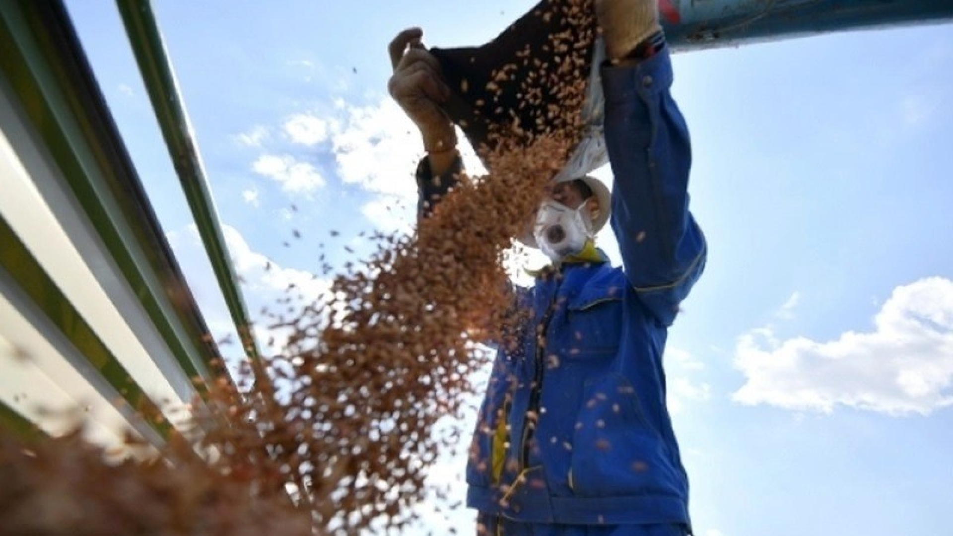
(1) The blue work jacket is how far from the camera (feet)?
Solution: 6.0
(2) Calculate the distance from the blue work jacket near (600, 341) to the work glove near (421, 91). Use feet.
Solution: 1.9
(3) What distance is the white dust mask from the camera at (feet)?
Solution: 6.6
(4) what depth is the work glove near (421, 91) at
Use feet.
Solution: 5.9
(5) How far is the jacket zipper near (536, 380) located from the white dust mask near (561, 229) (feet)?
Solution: 1.2
